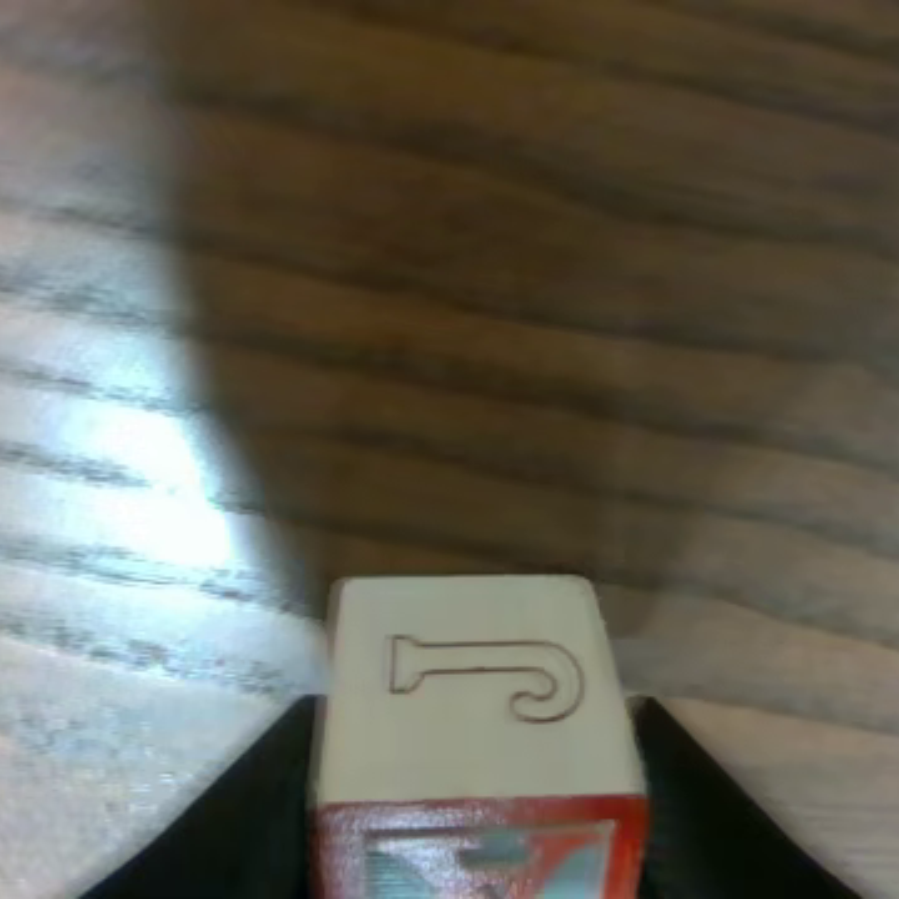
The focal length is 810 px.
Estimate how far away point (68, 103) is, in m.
0.068
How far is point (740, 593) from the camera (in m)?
0.101
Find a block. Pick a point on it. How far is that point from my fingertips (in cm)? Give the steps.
Where the fingertips would meet: at (462, 737), depth ≈ 9.5 cm
Block: at (478, 770), depth ≈ 7.4 cm
Forward = object depth - fingertip depth = 7.4 - 9.5 = -2.1 cm
Right of the fingertips ≈ 0.2 cm
Down from the fingertips ≈ -0.4 cm
Straight-line distance = sqrt(forward^2 + right^2 + down^2) = sqrt((-2.1)^2 + 0.2^2 + (-0.4)^2) = 2.1 cm
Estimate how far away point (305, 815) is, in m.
0.075
